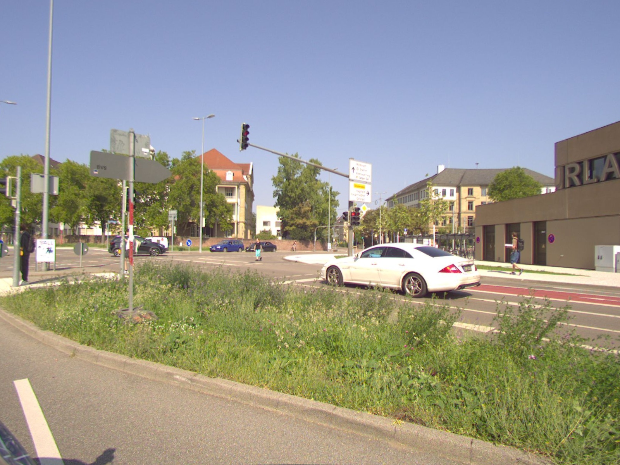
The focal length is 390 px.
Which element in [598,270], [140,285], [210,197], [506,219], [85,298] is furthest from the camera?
[210,197]

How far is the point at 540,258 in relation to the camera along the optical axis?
2575 centimetres

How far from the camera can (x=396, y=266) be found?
10636 millimetres

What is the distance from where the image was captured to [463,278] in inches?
380

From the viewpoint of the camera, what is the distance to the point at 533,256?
2640 cm

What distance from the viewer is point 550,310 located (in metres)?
8.66

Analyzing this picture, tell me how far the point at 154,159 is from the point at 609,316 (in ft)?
30.1

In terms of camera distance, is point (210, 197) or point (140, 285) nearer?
point (140, 285)

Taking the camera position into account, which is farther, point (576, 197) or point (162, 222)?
point (162, 222)

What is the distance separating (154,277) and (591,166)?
23577 mm

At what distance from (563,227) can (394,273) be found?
18.5m

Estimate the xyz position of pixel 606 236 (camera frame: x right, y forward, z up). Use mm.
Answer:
(15478, 20780, -188)

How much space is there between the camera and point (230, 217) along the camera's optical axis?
78195 mm

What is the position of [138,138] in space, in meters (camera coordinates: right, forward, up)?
(-2.54, 5.62, 1.35)

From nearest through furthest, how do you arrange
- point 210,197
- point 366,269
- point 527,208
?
1. point 366,269
2. point 527,208
3. point 210,197

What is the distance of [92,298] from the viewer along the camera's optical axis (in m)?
7.41

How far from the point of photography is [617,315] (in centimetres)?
810

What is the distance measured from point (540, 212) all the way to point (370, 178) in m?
11.7

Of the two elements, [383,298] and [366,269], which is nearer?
[383,298]

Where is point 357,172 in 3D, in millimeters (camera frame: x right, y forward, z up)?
(2760, 22774, 3442)

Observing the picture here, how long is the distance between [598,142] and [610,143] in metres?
0.73

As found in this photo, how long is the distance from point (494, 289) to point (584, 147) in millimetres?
15764

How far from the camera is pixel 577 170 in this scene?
22.7 m
